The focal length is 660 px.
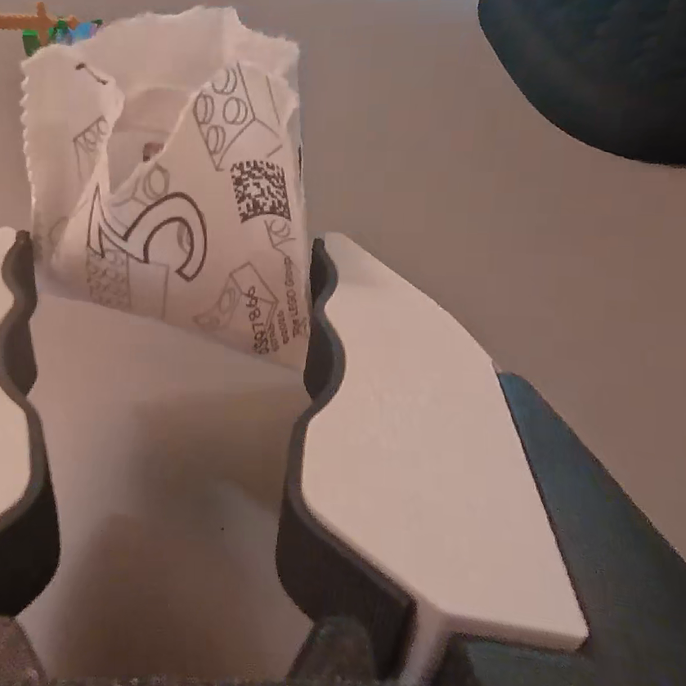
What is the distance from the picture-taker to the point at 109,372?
0.177 m

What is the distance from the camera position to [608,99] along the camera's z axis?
0.247 meters

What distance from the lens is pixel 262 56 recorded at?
0.115 meters

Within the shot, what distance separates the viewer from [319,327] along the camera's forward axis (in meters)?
0.103

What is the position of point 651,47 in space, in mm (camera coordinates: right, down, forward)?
(101, -106, 257)

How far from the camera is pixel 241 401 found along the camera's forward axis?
181 millimetres

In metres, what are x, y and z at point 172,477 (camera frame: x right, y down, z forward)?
(-0.046, 0.034, 0.167)

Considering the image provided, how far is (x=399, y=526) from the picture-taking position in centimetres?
7.5

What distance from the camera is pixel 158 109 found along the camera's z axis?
0.108 meters

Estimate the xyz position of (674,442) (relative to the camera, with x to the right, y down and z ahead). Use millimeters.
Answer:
(79, 24, 200)

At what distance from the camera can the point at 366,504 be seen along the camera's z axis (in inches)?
3.02

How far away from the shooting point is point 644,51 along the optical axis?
0.841 feet
